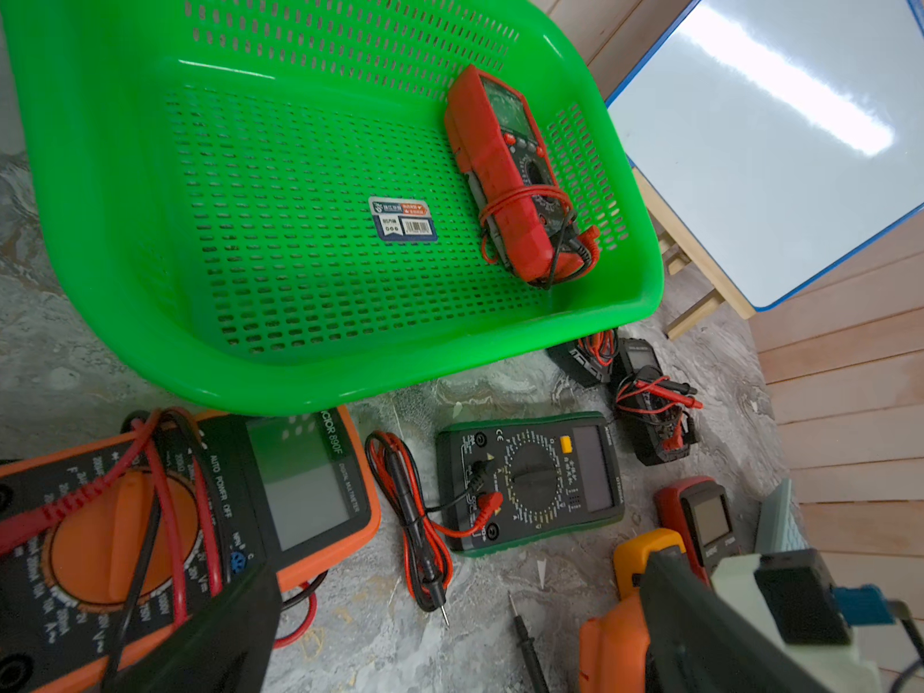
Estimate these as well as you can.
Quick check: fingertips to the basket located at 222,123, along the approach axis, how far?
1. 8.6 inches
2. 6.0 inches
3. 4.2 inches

1. 8.6 inches

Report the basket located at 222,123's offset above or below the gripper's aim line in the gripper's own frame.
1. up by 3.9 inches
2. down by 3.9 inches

1. up by 3.9 inches

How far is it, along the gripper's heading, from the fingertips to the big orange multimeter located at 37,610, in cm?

1.3 centimetres

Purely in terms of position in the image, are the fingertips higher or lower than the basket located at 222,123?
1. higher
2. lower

2. lower

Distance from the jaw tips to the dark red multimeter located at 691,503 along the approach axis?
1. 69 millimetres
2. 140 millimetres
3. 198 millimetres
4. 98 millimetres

3. 198 millimetres

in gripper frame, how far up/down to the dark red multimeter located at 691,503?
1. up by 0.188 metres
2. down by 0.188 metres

2. down by 0.188 metres

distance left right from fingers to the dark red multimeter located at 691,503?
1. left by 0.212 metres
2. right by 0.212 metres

2. right by 0.212 metres

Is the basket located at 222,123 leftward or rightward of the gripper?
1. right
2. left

2. left

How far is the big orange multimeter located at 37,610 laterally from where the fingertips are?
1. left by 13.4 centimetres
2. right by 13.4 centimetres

1. left by 13.4 centimetres

